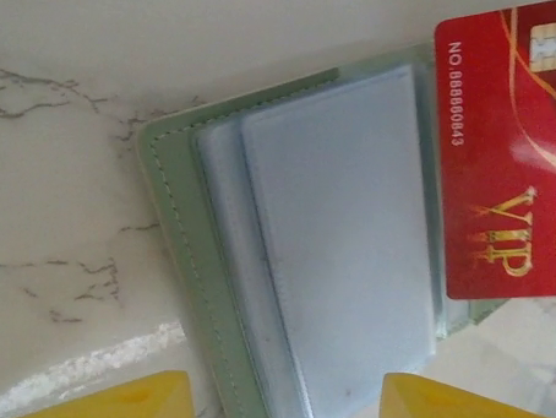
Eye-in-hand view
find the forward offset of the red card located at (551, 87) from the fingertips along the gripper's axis 2.3 in.
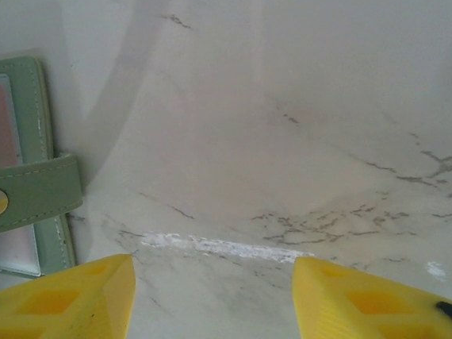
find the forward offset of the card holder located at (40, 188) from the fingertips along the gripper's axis 1.2 in.
